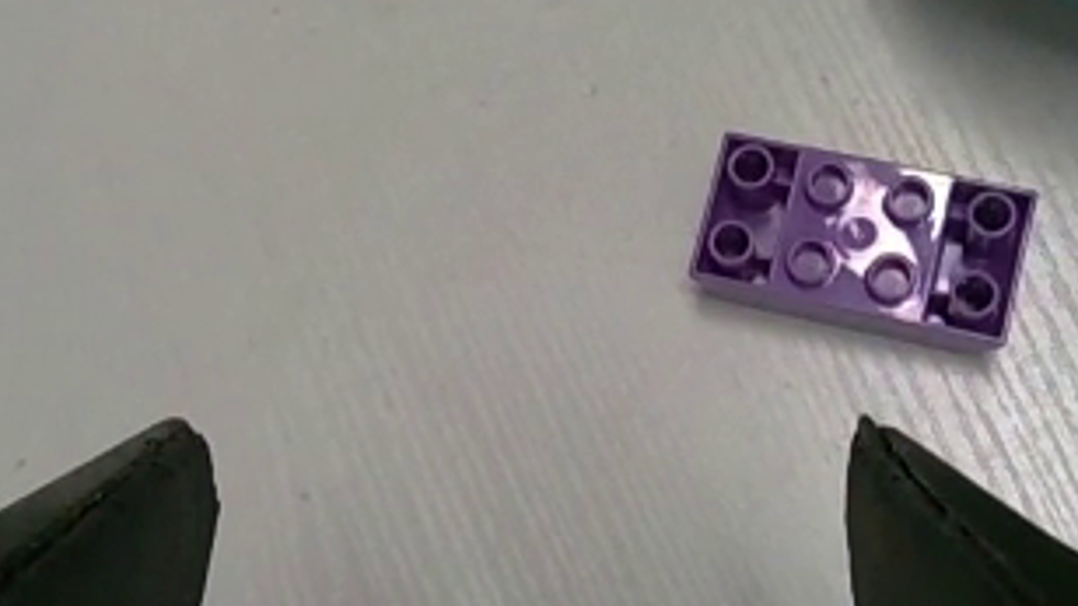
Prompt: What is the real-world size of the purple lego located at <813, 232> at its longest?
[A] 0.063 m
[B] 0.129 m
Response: [A] 0.063 m

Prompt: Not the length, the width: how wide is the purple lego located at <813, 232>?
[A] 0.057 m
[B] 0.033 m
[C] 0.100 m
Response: [B] 0.033 m

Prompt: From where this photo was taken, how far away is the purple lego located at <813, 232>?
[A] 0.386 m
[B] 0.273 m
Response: [B] 0.273 m

